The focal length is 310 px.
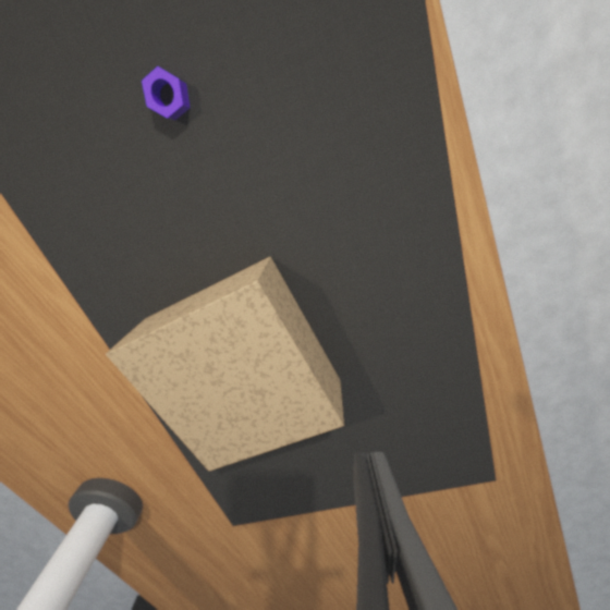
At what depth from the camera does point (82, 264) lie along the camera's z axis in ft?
0.933

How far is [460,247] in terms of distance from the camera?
10.33 inches

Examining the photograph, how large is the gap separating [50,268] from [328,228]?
260 mm

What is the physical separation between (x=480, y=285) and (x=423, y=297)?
50 mm

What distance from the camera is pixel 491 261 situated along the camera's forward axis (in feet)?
0.875

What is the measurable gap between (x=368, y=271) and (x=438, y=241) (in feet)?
0.205

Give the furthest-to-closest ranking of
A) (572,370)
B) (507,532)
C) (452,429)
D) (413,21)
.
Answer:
(572,370) → (507,532) → (452,429) → (413,21)

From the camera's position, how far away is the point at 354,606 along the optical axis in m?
0.515

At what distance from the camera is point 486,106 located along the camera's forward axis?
898mm

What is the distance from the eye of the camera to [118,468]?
400 millimetres

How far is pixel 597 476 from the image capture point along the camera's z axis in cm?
148.9

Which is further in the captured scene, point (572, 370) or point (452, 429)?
point (572, 370)

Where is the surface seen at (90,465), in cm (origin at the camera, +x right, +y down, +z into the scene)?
(-27.6, 20.7, 40.0)

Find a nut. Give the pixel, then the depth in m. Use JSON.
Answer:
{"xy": [154, 94], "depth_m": 0.219}

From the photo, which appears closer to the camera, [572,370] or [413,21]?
[413,21]

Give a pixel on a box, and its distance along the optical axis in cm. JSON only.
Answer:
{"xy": [234, 368], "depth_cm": 24.7}

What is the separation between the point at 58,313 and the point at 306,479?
336mm

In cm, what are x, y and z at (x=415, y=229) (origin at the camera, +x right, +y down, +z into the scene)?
(9.2, -6.3, 25.8)

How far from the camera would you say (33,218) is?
0.269 metres
